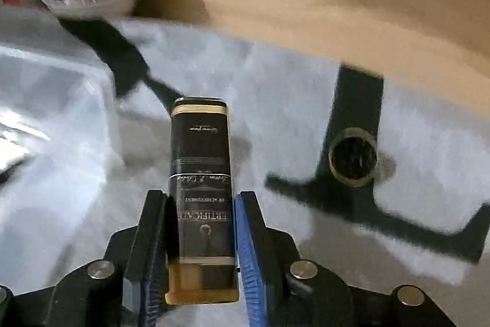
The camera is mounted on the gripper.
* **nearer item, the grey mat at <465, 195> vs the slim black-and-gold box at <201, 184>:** slim black-and-gold box
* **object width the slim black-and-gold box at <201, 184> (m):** 0.021
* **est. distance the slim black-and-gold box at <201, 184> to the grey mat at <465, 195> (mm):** 208
